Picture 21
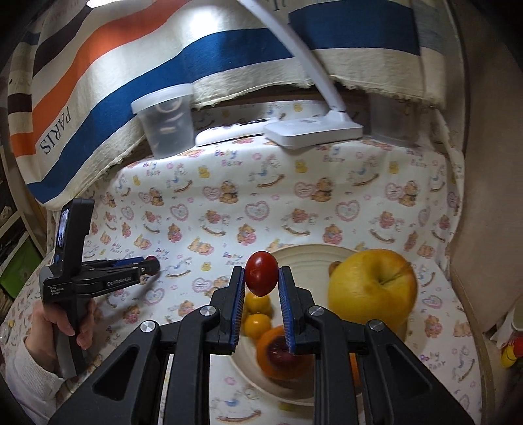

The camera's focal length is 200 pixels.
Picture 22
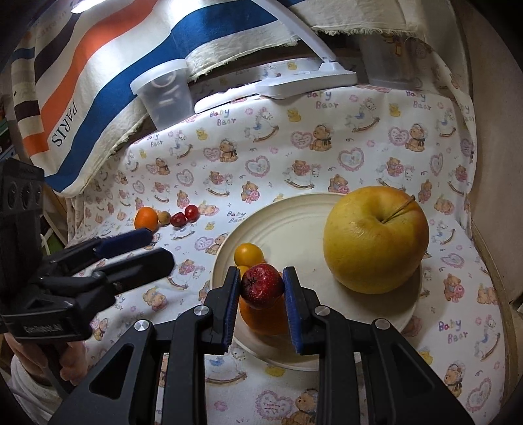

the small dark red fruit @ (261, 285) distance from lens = 4.3 in.
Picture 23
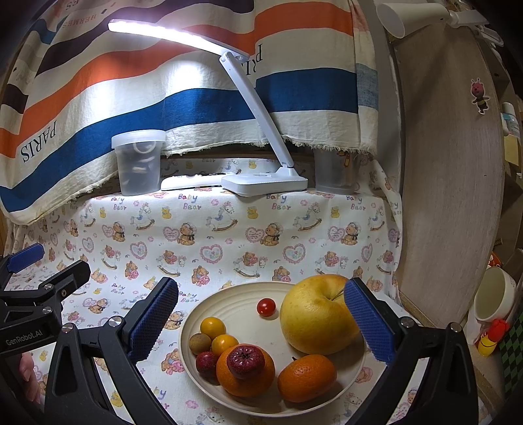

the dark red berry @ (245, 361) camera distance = 4.5 in.
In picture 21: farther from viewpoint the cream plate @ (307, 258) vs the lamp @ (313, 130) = The cream plate.
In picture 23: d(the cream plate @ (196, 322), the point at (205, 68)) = 15.1 in.
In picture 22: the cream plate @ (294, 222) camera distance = 9.5 in.
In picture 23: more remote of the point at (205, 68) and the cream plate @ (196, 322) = The point at (205, 68).
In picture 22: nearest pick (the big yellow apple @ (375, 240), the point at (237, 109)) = The big yellow apple @ (375, 240).
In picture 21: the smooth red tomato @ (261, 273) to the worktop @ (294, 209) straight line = 7.0 in.
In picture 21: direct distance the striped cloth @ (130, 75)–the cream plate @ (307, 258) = 16.2 in.
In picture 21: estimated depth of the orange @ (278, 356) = 4.5 in.
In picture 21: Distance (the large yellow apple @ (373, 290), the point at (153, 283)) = 11.1 in.
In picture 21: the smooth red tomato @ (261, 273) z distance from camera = 4.6 in.
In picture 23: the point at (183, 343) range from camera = 6.3 in.
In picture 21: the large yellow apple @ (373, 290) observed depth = 5.3 in.
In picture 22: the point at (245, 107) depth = 9.0 in.
